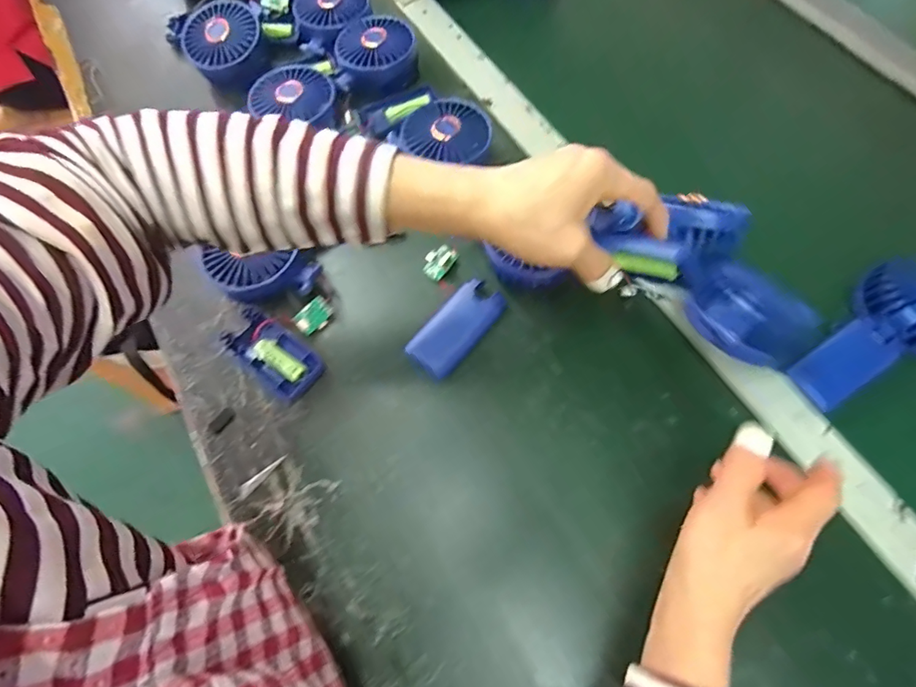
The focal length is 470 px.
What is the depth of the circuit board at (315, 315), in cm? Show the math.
Opposite edges: (298, 330), (329, 303)
True size ≈ 3.7 cm
Size in pixels = √((329 - 298)² + (330 - 303)²) = 41 px
Depth = focal length · true size / size in pixels = 470 · 3.7 / 41 = 42.4 cm
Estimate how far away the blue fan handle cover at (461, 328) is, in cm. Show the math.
Opposite edges: (500, 293), (426, 372)
True size ≈ 9.5 cm
Size in pixels = √((500 - 426)² + (372 - 293)²) = 108 px
Depth = focal length · true size / size in pixels = 470 · 9.5 / 108 = 41.3 cm
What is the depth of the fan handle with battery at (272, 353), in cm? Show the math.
Opposite edges: (236, 304), (320, 377)
True size ≈ 9.7 cm
Size in pixels = √((320 - 236)² + (377 - 304)²) = 111 px
Depth = focal length · true size / size in pixels = 470 · 9.7 / 111 = 41.1 cm
